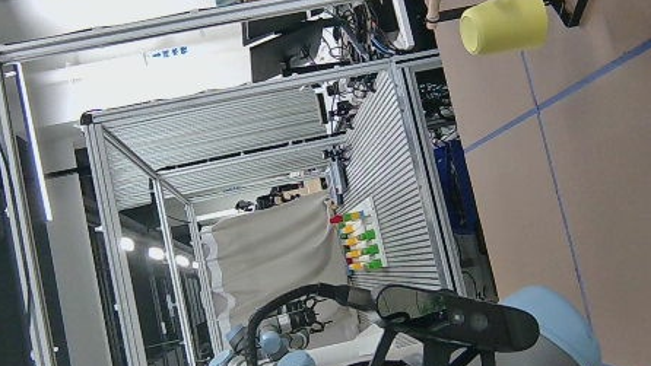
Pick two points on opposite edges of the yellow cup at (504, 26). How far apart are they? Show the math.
Actual span ≈ 10.2 cm
Endpoints: (463, 43), (545, 10)
Span in pixels = √((545 - 463)² + (43 - 10)²) = 88 px
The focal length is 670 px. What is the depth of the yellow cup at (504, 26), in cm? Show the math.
Depth = focal length × actual span / span in pixels = 670 × 10.2 / 88 = 77.7 cm
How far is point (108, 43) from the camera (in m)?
1.380
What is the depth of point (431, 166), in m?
2.128
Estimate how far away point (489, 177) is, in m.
1.324
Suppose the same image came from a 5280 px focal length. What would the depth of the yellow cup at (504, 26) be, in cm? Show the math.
Depth = focal length × actual span / span in pixels = 5280 × 10.2 / 88 = 612.0 cm
